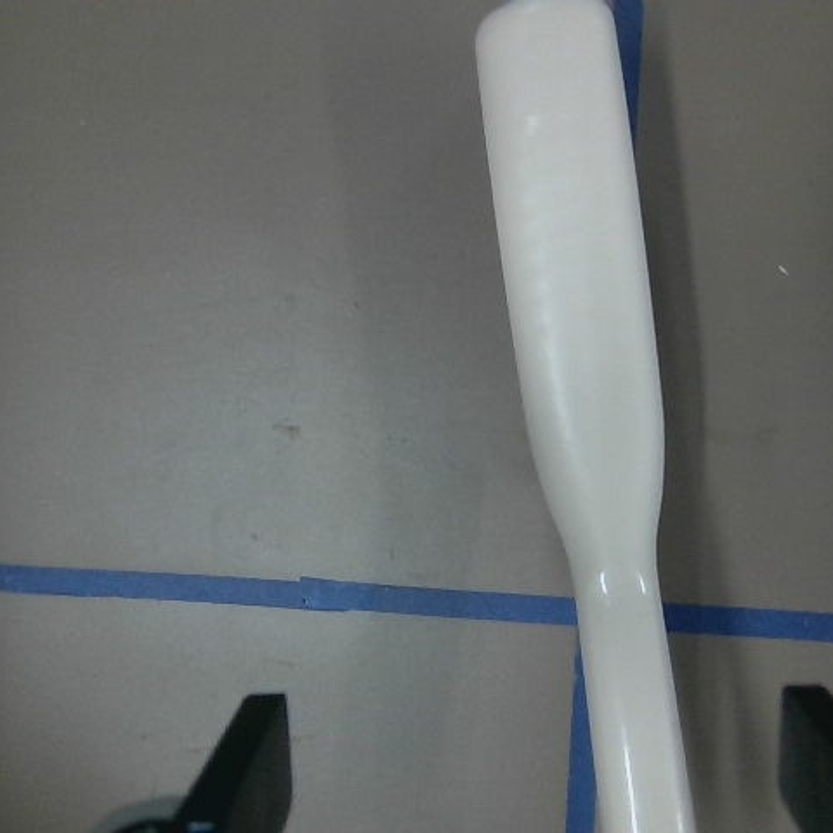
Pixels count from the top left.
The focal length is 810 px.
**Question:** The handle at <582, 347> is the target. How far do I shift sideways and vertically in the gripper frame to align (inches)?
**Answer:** Right 0.6 in, up 2.8 in.

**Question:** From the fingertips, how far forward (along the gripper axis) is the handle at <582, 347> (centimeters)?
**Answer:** 5.8 cm.

